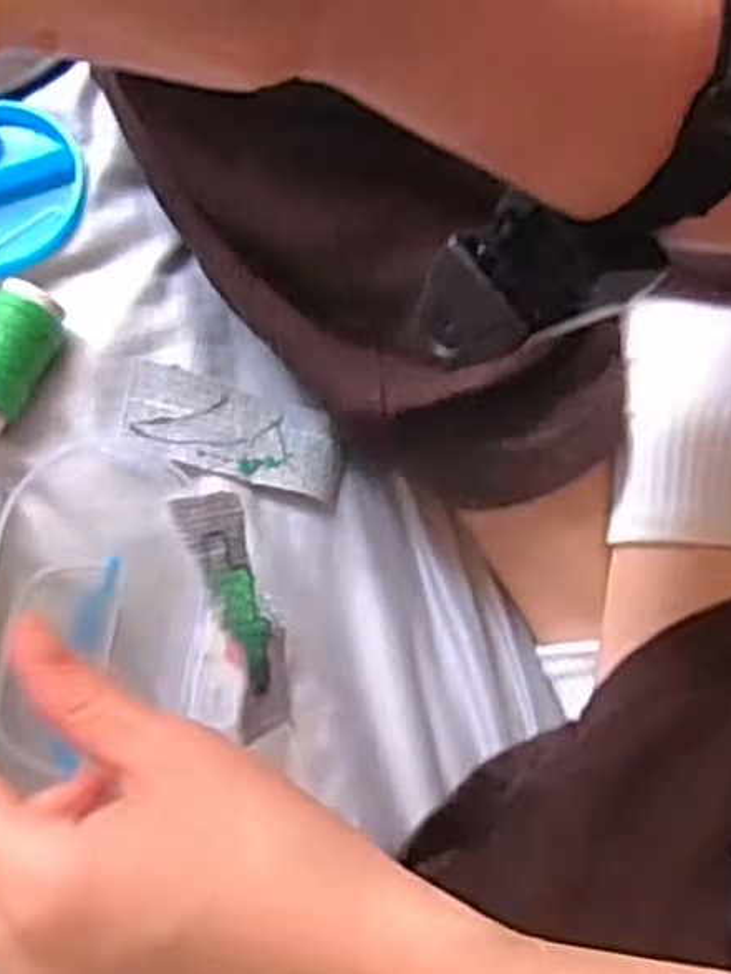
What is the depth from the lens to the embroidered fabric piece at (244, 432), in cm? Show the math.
Opposite edges: (122, 399), (343, 466)
Actual span across the line of sight ≈ 8.7 cm
Apparent span = √((343 - 122)² + (466 - 399)²) = 231 px
Focal length ≈ 1080 px
Depth = focal length · actual span / apparent span = 1080 · 8.7 / 231 = 40.7 cm
